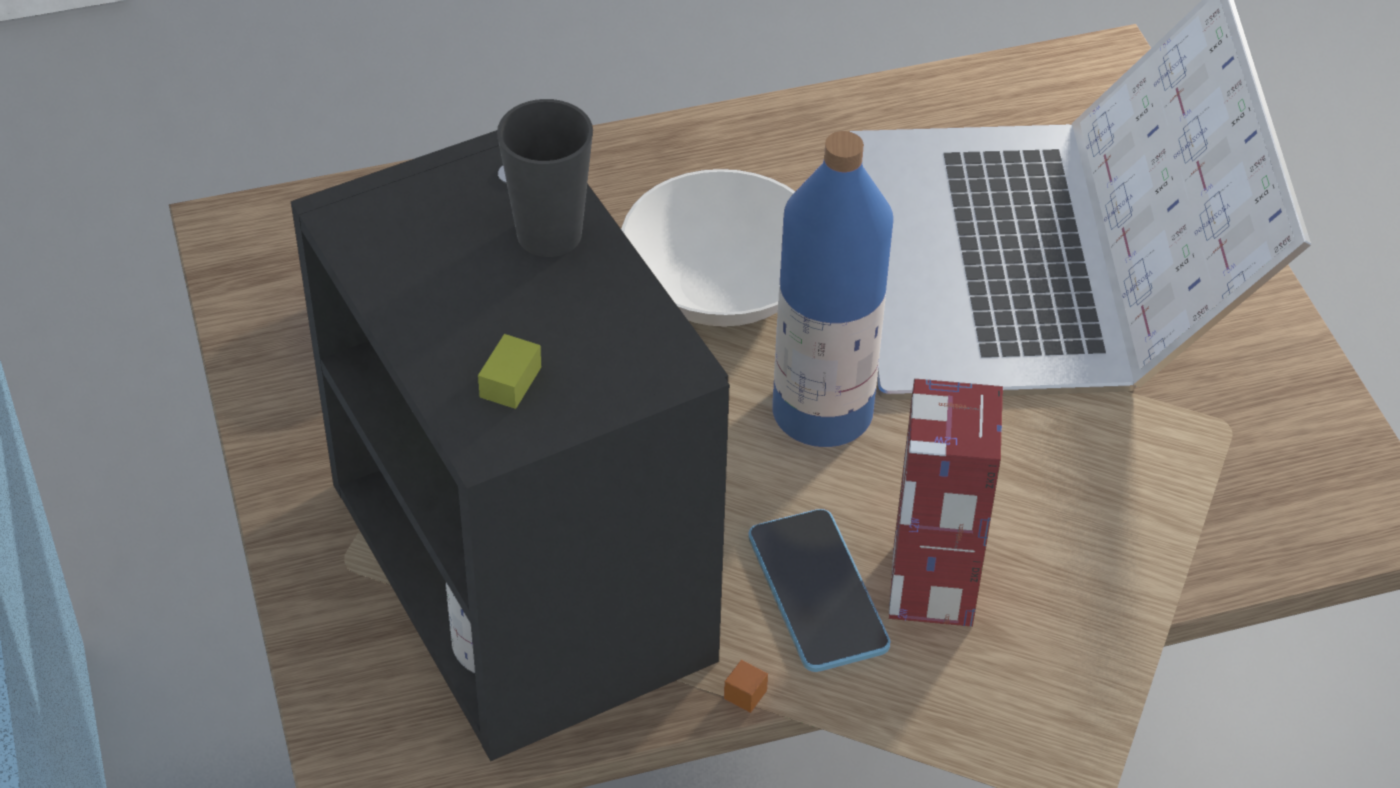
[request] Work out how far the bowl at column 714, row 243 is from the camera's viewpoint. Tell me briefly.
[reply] Along the camera's viewing axis, the bowl at column 714, row 243 is 2.26 metres out.
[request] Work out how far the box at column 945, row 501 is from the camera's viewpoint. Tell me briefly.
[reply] Along the camera's viewing axis, the box at column 945, row 501 is 1.87 metres out.
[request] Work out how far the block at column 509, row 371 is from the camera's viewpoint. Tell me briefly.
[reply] Along the camera's viewing axis, the block at column 509, row 371 is 1.68 metres out.
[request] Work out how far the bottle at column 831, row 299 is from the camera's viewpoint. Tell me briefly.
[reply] Along the camera's viewing axis, the bottle at column 831, row 299 is 1.97 metres out.
